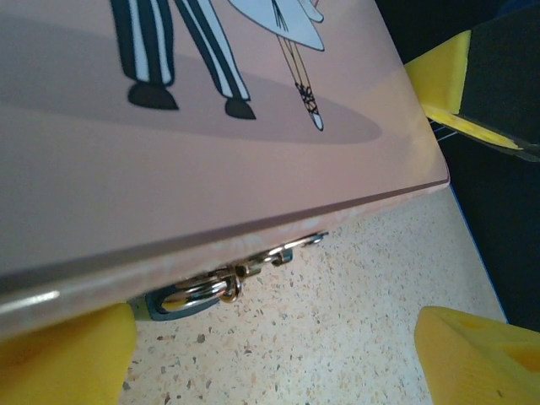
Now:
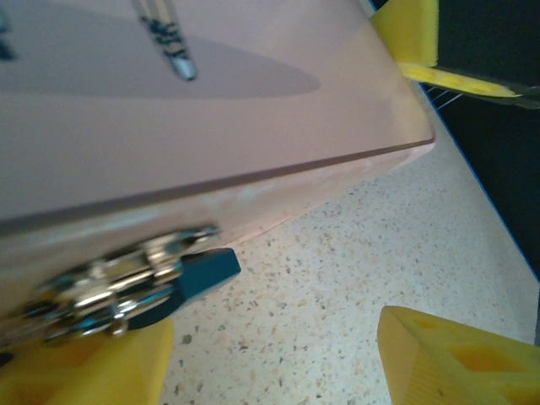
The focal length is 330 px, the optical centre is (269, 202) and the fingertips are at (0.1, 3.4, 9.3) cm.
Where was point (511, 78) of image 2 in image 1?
[518, 133]
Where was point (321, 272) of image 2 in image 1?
[319, 289]
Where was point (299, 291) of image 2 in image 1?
[299, 304]
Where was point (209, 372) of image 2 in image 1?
[217, 371]
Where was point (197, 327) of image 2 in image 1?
[210, 328]
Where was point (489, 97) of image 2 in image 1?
[495, 145]
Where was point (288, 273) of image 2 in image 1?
[291, 286]
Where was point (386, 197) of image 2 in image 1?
[381, 224]
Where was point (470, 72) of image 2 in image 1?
[485, 123]
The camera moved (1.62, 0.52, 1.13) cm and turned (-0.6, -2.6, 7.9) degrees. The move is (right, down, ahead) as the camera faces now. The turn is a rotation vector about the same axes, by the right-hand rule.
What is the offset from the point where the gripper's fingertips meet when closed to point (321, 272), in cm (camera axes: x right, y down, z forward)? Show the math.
Same point in image 1: (319, 289)
Lens distortion: small
Without the rotation = (319, 289) rotated by (0.6, 2.6, -7.9) degrees = (346, 277)
Parallax in x = 346 - 321 = 25 px
Pixels from centre = 346 - 269 = 77 px
Depth = (focal length * move right - pixels from centre * move ahead) / parallax = (330 * 1.62 - 77 * 1.13) / 25 = (534.6 - 87.01) / 25 = 447.59 / 25 = 17.9 cm
Right of the camera = (x - centre x) * depth / focal length = (321 - 269) * 17.9 / 330 = 2.8 cm
Down from the camera = (y - centre y) * depth / focal length = (272 - 202) * 17.9 / 330 = 3.8 cm
From the fingertips = (right, down, depth) - fingertips = (2.8, 3.8, 17.9) - (0.1, 3.4, 9.3) = (2.7, 0.4, 8.6) cm
Would the fingertips close on that exact spot? no
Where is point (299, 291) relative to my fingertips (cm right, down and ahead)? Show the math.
Same point in image 1: (299, 304)
Lens distortion: small
Without the rotation = (299, 304) rotated by (0.6, 2.6, -7.9) degrees = (328, 295)
Parallax in x = 328 - 299 = 29 px
Pixels from centre = 328 - 269 = 59 px
Depth = (focal length * move right - pixels from centre * move ahead) / parallax = (330 * 1.62 - 59 * 1.13) / 29 = (534.6 - 66.67) / 29 = 467.93 / 29 = 16.1 cm
Right of the camera = (x - centre x) * depth / focal length = (299 - 269) * 16.1 / 330 = 1.5 cm
Down from the camera = (y - centre y) * depth / focal length = (291 - 202) * 16.1 / 330 = 4.3 cm
From the fingertips = (right, down, depth) - fingertips = (1.5, 4.3, 16.1) - (0.1, 3.4, 9.3) = (1.4, 0.9, 6.8) cm
Would the fingertips close on that exact spot? no
